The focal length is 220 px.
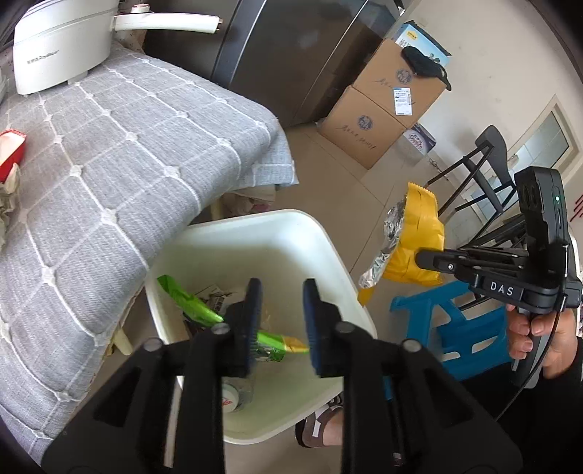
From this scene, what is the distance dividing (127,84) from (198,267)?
30.0 cm

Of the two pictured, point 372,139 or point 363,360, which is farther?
point 372,139

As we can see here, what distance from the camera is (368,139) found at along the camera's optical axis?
3.089ft

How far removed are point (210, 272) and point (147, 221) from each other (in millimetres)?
177

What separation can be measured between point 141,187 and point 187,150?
64 mm

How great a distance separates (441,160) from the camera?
6.647 feet

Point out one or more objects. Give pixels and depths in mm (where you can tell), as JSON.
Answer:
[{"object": "green bag", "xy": [190, 303]}, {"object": "bin", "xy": [328, 248], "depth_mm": 288}]

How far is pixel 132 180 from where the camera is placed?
0.16 m

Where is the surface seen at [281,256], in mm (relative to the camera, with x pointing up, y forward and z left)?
(-41, 355, 1)

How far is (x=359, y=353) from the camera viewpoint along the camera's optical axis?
6.4 centimetres

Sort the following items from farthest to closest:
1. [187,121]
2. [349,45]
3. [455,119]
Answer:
[455,119], [349,45], [187,121]

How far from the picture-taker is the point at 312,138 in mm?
967

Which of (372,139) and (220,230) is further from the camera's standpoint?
(372,139)

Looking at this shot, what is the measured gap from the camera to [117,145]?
0.17 meters

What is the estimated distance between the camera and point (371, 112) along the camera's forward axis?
33.28 inches

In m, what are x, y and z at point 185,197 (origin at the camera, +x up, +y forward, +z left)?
(0.028, 0.177, 0.082)

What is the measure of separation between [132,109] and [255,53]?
0.33 metres

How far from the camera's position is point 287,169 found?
0.34 metres
